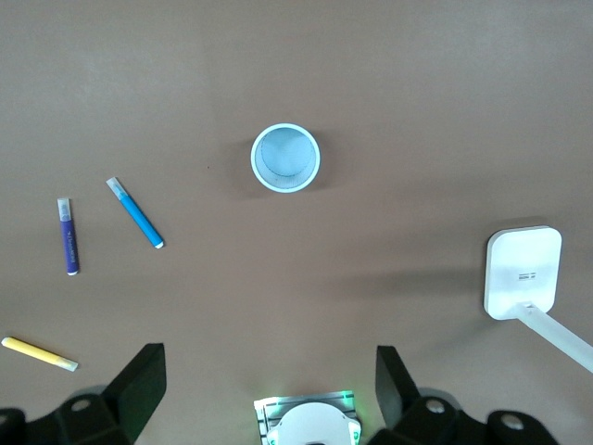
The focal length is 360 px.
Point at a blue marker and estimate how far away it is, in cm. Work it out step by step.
Position in the image: (114, 184)
Endpoints: (110, 179), (161, 246)
Apparent span = √((161 - 110)² + (246 - 179)²) = 84 px
True span ≈ 13.2 cm
Depth = focal length × true span / apparent span = 360 × 13.2 / 84 = 56.6 cm
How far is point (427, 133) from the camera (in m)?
0.555
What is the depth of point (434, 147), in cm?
56.2
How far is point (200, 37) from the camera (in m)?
0.508
